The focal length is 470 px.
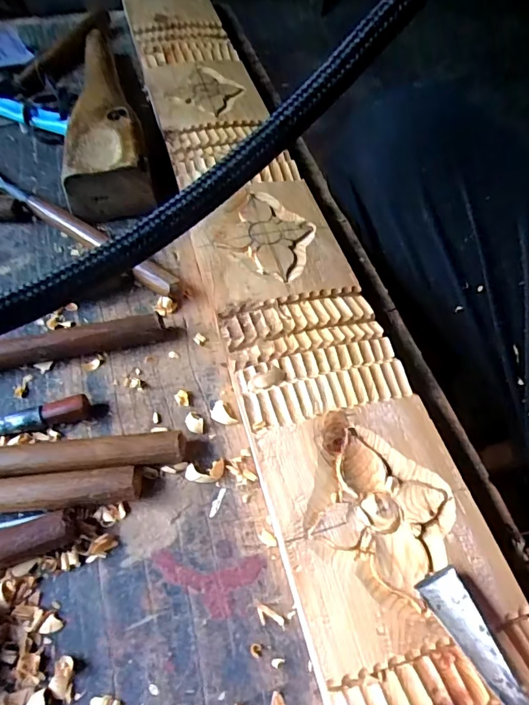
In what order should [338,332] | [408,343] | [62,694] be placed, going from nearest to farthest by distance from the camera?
1. [62,694]
2. [338,332]
3. [408,343]

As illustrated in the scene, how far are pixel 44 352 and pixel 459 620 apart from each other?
0.266 metres

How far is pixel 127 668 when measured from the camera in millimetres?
215

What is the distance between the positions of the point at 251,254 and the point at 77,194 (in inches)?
5.74

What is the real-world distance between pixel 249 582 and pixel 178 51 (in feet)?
1.650

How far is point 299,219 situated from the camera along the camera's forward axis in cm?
34.4

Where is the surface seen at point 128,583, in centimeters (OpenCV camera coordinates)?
(-6.9, 11.6, 23.4)

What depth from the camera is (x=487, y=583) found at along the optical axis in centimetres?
21.4

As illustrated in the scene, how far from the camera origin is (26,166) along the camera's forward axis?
0.417 m

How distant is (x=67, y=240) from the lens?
0.362 metres

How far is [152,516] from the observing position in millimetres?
252

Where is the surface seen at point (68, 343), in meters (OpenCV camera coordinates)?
(-0.123, -0.006, 0.293)

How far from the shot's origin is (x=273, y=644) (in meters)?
0.221

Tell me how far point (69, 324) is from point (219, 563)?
186 millimetres

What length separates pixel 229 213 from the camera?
0.346 meters

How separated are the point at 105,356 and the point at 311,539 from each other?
17.3 cm

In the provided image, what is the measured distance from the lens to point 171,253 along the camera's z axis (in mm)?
360

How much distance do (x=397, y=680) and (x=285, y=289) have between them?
213 mm

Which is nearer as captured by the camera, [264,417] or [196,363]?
[264,417]

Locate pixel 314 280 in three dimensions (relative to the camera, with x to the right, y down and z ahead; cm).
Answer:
(3.4, -4.8, 31.2)

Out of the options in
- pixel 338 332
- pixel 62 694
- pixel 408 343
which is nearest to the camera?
pixel 62 694

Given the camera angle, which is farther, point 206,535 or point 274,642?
point 206,535
